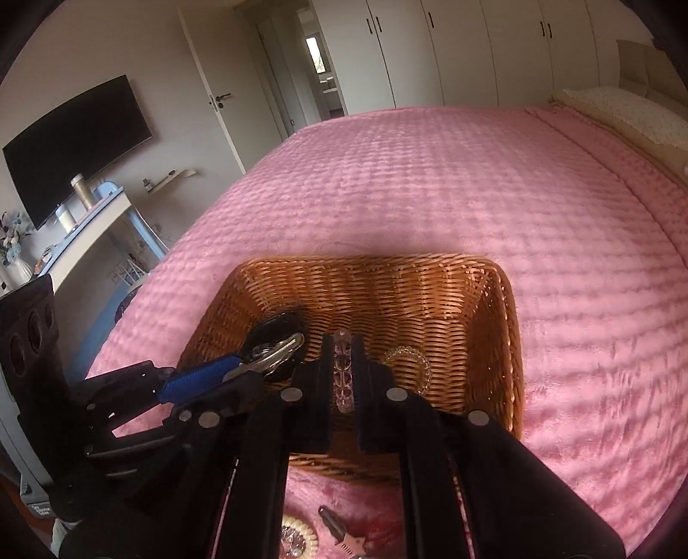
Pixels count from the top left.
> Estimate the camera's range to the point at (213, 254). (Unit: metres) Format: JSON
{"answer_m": 0.464}
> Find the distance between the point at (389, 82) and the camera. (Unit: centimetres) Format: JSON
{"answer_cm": 145.8}
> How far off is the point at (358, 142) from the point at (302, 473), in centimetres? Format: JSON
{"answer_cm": 80.0}
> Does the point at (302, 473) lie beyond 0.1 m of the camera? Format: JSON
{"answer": true}
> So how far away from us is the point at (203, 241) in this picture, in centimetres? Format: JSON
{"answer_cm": 52.1}
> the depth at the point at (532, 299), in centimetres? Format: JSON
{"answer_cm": 23.6}
